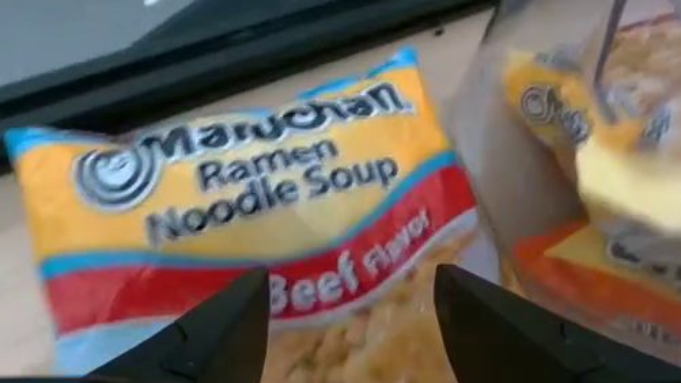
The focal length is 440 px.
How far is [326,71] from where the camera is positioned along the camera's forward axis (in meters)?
0.189

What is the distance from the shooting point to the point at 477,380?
0.086m

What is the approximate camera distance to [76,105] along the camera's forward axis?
5.81 inches

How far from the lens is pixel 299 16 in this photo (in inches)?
7.19

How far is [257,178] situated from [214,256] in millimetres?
24

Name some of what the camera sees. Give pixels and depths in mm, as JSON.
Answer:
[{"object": "ramen packet", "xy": [264, 226], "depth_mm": 117}]

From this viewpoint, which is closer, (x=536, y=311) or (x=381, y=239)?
(x=536, y=311)

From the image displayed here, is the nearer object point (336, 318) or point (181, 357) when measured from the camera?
point (181, 357)

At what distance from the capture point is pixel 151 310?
108mm

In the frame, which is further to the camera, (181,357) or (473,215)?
(473,215)

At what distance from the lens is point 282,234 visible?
11.7 centimetres

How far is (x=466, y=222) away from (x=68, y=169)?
4.54 inches

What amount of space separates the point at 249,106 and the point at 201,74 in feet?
0.073

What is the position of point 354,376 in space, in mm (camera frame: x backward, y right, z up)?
(-112, 3, -48)

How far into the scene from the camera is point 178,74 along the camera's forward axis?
6.39 inches

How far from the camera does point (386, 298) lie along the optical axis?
0.393 ft

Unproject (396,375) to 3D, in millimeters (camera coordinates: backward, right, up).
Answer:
(-114, 14, -48)

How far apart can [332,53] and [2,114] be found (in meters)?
0.125
